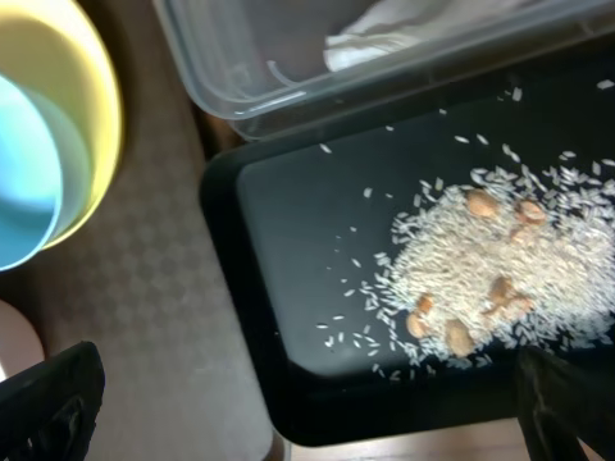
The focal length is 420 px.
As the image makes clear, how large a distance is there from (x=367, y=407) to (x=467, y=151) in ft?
0.57

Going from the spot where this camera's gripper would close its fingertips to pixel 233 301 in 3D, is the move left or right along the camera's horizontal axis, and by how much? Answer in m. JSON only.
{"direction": "left", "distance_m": 0.041}

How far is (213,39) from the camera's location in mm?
246

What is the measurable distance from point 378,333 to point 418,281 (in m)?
0.04

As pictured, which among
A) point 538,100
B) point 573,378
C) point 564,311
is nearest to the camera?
point 573,378

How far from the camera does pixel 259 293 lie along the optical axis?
27.5 cm

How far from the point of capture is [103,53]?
0.25m

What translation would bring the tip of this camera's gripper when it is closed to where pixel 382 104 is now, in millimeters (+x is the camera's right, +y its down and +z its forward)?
(43, -105, 137)

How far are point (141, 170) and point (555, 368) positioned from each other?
0.838 feet

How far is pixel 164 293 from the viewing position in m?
0.29

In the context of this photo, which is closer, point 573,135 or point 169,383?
point 573,135

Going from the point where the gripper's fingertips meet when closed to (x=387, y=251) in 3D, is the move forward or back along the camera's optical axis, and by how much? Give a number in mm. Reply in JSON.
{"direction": "forward", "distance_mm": 167}

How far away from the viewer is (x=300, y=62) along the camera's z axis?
0.24m

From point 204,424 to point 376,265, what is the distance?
0.17 m

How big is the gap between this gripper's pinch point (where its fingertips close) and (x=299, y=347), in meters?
0.20

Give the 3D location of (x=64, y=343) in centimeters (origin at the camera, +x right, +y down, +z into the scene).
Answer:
(-18.1, 8.5, 30.6)

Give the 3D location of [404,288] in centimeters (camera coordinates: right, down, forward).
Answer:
(6.1, 3.7, 26.5)

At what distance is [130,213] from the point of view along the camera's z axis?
279mm

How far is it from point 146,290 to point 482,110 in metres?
0.24

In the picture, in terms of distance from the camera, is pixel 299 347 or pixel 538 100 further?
pixel 299 347

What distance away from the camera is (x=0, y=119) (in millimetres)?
269

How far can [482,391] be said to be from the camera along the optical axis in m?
0.26

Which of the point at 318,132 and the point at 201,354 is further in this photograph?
the point at 201,354

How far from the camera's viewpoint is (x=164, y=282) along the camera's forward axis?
0.29 m

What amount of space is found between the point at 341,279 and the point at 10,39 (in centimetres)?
26.2

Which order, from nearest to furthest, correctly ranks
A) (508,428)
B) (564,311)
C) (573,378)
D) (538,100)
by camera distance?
(573,378)
(538,100)
(564,311)
(508,428)

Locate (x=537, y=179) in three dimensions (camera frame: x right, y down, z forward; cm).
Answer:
(13.4, -2.9, 24.2)
